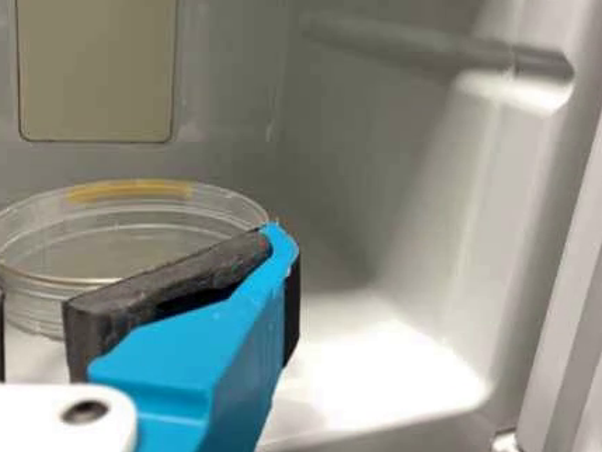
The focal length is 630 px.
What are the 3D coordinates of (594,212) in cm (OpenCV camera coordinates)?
(10.8, -0.5, 23.5)

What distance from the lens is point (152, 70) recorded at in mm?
462

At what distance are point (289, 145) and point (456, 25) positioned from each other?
0.727 ft

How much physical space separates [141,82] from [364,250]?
0.690 ft

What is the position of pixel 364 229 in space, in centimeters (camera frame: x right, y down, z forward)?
(4.0, 0.2, 39.6)

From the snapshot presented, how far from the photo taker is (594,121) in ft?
0.78

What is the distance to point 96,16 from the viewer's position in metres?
0.43

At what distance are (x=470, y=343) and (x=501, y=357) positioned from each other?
0.02 metres

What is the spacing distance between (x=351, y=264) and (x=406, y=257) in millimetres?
69

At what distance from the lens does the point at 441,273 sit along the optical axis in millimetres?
318

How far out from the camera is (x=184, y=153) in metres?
0.50

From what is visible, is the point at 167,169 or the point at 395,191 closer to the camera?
the point at 395,191

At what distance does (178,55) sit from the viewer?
0.47m

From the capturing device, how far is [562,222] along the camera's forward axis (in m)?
0.25

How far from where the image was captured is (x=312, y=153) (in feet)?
1.53

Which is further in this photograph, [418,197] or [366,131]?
[366,131]

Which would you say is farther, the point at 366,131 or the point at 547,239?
the point at 366,131

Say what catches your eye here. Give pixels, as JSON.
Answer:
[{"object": "dish", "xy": [129, 228]}]
